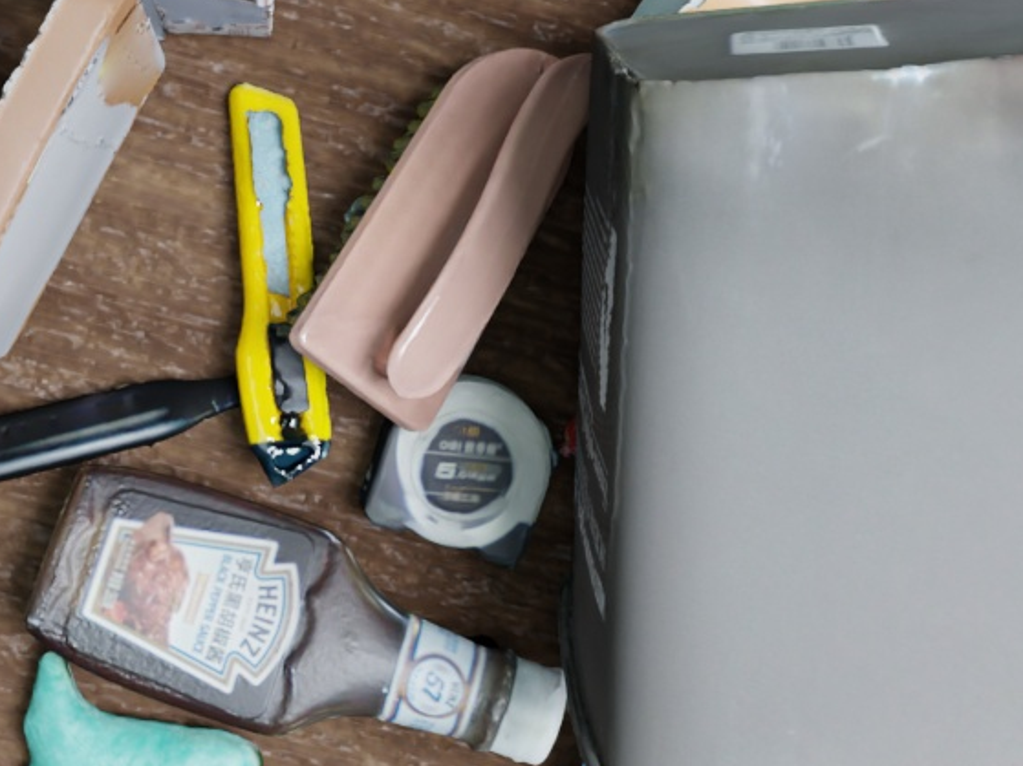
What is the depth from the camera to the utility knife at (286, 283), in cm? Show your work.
Opposite edges: (247, 84), (291, 480)
Actual span across the view ≈ 14.9 cm
Span in pixels = √((291 − 247)² + (480 − 84)²) = 398 px
Focal length ≈ 1680 px
Depth = focal length × actual span ÷ span in pixels = 1680 × 14.9 ÷ 398 = 62.9 cm
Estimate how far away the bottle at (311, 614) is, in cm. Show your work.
Opposite edges: (45, 553), (561, 723)
Actual span across the view ≈ 20.0 cm
Span in pixels = √((561 − 45)² + (723 − 553)²) = 543 px
Depth = focal length × actual span ÷ span in pixels = 1680 × 20.0 ÷ 543 = 61.9 cm
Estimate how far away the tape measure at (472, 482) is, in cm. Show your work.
Opposite edges: (383, 436), (548, 489)
Actual span across the view ≈ 6.5 cm
Span in pixels = √((548 − 383)² + (489 − 436)²) = 173 px
Depth = focal length × actual span ÷ span in pixels = 1680 × 6.5 ÷ 173 = 63.1 cm
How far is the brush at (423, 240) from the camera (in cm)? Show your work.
Opposite edges: (582, 54), (370, 406)
Actual span across the view ≈ 14.8 cm
Span in pixels = √((582 − 370)² + (406 − 54)²) = 411 px
Depth = focal length × actual span ÷ span in pixels = 1680 × 14.8 ÷ 411 = 60.5 cm
